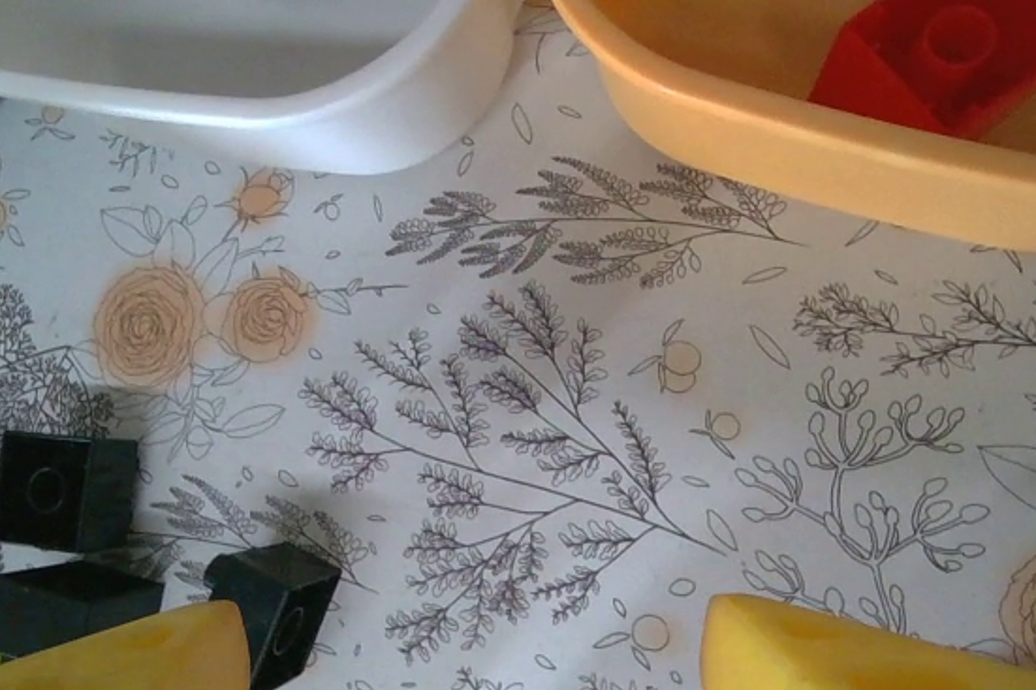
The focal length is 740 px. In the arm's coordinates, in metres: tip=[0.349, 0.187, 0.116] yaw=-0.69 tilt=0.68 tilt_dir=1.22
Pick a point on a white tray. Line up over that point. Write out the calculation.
White tray: at (235, 47)
Spot straight below the gripper: (571, 567)
Gap right in the image: about -0.099 m
Gap up in the image: about 0.161 m
Image right, in the arm's axes = (cos(yaw), sin(yaw)) = (cos(-0.69), sin(-0.69)) = (0.771, -0.637)
Image up, in the arm's axes = (-sin(yaw), cos(yaw)) = (0.637, 0.771)
Move = gap right * image right + gap up * image up = -0.099 * (0.771, -0.637) + 0.161 * (0.637, 0.771) = (0.026, 0.187) m
New position = tip + move = (0.349, 0.187) + (0.026, 0.187) = (0.375, 0.374) m
Distance to move = sqrt(0.026^2 + 0.187^2) = 0.189 m
Lined up before the move (within 0.02 m)? 0.189 >= 0.02, so no
